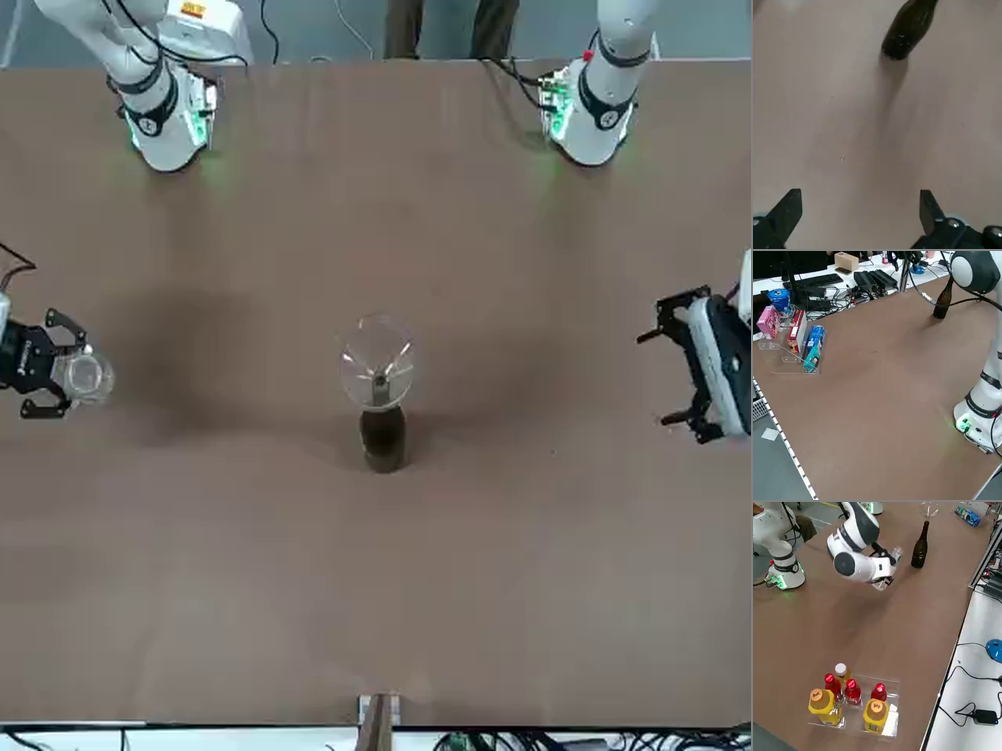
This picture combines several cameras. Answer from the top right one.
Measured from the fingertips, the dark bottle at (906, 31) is 42.6 cm away.
